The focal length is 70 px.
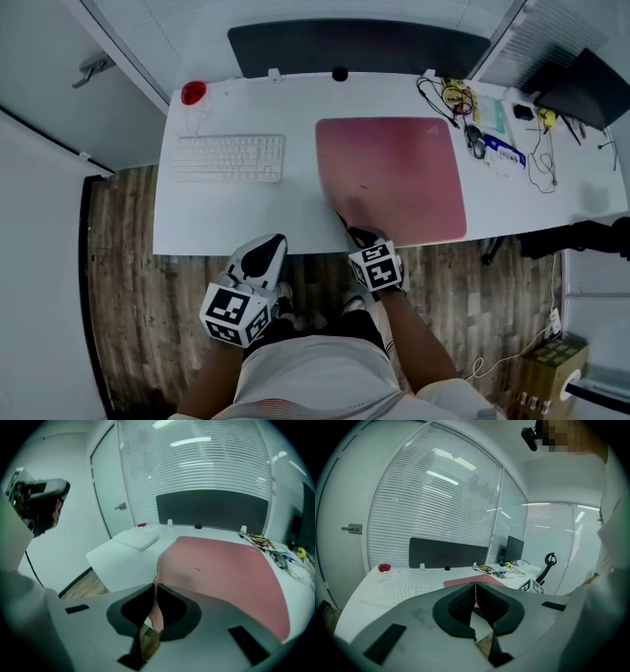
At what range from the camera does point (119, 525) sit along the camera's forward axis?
1.058 metres

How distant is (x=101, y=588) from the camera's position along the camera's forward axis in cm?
96.0

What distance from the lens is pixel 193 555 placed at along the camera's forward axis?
0.250 m

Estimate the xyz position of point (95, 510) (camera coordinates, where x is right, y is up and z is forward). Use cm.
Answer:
(-117.4, 69.1, 109.5)

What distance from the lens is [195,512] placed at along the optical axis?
1.466ft

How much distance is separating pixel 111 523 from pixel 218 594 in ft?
4.955

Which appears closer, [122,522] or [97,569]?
[97,569]

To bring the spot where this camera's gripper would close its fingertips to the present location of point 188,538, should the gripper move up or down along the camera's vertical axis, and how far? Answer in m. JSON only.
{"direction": "up", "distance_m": 0.092}

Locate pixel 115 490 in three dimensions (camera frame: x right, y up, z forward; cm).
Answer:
(-53.4, 71.3, 74.2)

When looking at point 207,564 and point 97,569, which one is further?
point 97,569

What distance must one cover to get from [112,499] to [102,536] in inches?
34.12

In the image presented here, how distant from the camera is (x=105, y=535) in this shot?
140.9cm

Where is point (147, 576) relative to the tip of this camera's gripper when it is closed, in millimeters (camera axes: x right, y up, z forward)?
(-25, -37, 109)

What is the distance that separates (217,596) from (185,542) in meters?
0.253

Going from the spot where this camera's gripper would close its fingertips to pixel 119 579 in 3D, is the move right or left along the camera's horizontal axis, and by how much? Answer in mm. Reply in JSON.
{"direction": "left", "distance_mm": 115}

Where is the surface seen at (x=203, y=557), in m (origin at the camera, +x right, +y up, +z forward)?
(0.161, -0.039, 0.233)

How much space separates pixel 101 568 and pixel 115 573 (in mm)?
92

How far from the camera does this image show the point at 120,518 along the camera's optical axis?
3.157 ft

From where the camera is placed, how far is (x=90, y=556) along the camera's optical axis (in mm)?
377

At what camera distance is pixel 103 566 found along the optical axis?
0.278m

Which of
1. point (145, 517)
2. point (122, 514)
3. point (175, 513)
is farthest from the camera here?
point (122, 514)

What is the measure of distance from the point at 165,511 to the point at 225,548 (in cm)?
47.2

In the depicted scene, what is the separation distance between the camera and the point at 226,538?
12.28 inches

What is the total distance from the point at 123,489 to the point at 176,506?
0.617 m

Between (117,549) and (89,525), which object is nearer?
(117,549)

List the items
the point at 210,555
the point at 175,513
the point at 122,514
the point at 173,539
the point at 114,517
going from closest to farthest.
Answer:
the point at 210,555, the point at 173,539, the point at 175,513, the point at 122,514, the point at 114,517

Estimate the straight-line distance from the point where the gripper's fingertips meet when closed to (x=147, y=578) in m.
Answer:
0.113
